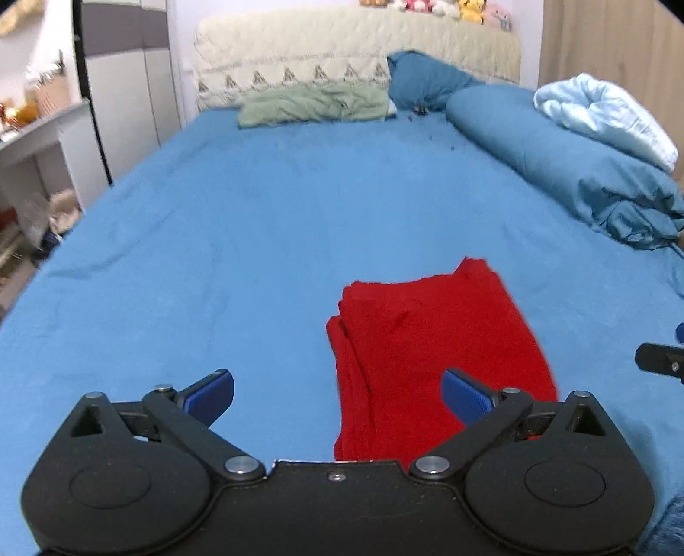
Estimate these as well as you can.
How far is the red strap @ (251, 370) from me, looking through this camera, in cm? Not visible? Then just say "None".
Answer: None
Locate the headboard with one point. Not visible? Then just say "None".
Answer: (341, 45)
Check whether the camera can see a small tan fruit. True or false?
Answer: false
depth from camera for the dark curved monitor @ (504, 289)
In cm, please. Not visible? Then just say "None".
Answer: None
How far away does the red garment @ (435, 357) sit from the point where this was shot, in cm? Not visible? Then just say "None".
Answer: ~29.1 centimeters
